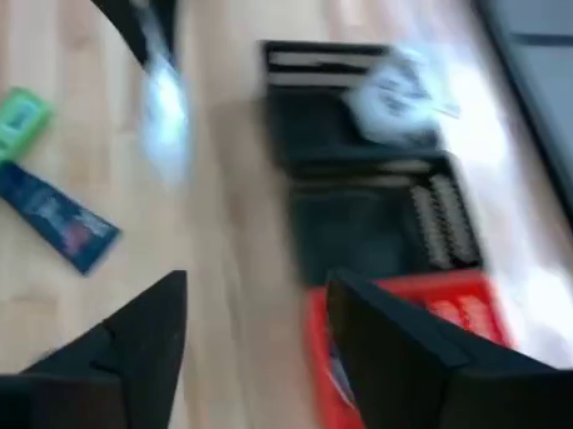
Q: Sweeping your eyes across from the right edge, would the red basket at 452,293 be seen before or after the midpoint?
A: before
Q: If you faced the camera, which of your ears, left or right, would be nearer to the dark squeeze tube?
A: right
